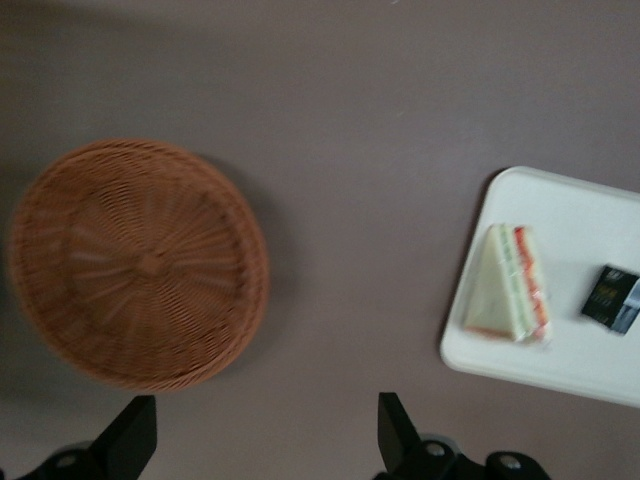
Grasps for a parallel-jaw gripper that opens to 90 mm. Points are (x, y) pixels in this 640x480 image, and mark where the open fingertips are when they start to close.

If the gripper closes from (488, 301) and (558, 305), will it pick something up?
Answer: Yes

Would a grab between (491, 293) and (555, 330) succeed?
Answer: Yes

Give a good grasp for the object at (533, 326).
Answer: [[495, 347], [554, 308]]

